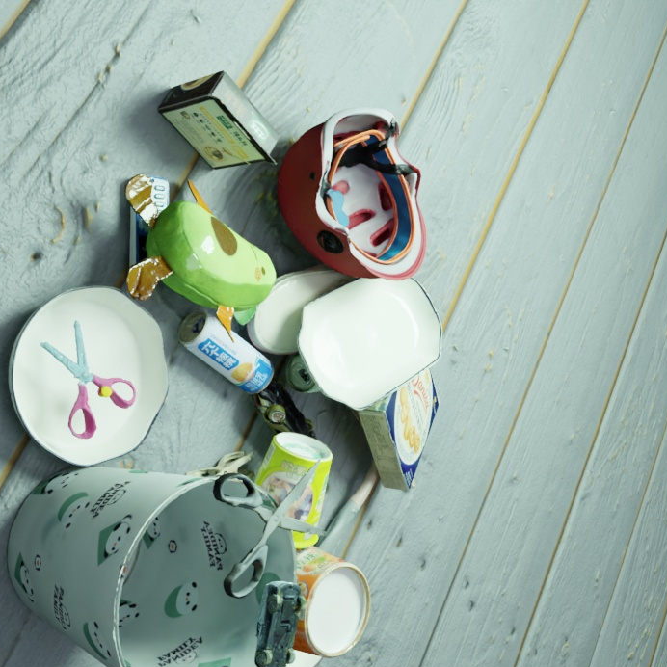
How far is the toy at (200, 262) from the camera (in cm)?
105.6
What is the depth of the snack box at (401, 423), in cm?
132.7
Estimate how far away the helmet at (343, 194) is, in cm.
120.6
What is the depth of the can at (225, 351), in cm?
114.0
